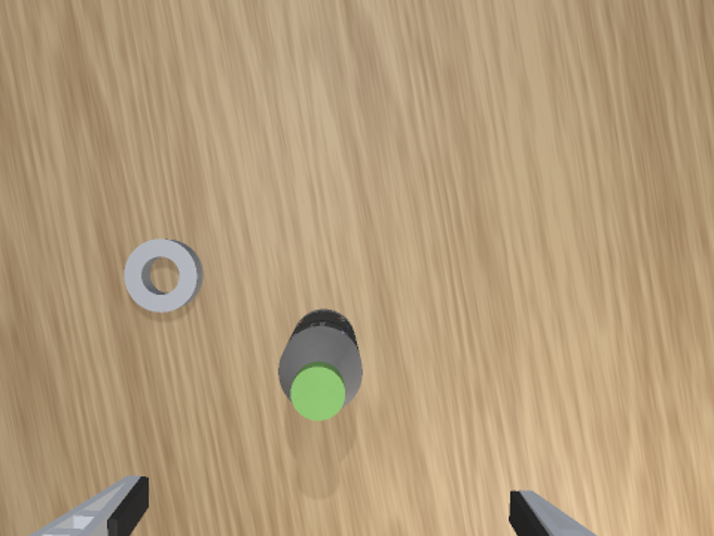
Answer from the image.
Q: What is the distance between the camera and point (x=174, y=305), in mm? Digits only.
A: 397
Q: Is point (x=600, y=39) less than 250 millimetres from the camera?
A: no
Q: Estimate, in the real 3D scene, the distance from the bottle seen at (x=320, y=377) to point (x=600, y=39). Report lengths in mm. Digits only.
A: 368
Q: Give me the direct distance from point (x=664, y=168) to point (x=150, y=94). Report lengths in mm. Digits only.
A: 438
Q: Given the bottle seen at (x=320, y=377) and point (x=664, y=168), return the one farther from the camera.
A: point (x=664, y=168)
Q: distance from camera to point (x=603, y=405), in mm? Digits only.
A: 437
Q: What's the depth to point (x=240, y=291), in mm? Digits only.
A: 418
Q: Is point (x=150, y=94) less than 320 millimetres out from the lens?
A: no
